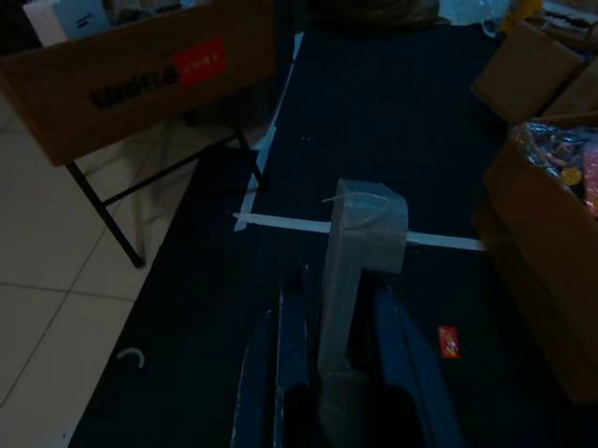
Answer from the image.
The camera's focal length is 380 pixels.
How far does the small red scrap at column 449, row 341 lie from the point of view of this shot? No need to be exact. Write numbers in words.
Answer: Seventy-nine centimetres
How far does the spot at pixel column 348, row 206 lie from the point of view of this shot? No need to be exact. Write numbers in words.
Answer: Eight centimetres
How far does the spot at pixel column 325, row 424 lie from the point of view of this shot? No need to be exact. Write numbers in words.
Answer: Seven centimetres
